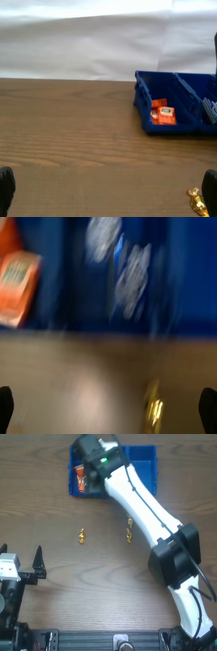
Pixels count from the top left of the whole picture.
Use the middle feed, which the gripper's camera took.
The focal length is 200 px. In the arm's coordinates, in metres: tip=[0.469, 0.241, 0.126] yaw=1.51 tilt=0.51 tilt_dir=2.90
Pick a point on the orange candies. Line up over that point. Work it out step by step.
Orange candies: at (6, 277)
Where the gripper would land: (97, 353)
Gap right in the picture: about -0.092 m
Gap up in the picture: about 0.078 m
Picture right, in the arm's axes = (cos(yaw), sin(yaw)) = (cos(1.51), sin(1.51)) = (0.061, 0.998)
Picture up, in the arm's axes = (-sin(yaw), cos(yaw)) = (-0.998, 0.061)
Move = gap right * picture right + gap up * picture up = -0.092 * (0.061, 0.998) + 0.078 * (-0.998, 0.061) = (-0.083, -0.087) m
New position = tip + move = (0.469, 0.241) + (-0.083, -0.087) = (0.386, 0.154) m
Length of the move = sqrt((-0.083)^2 + (-0.087)^2) = 0.120 m
Lined up before the move (within 0.02 m)? 0.120 >= 0.02, so no
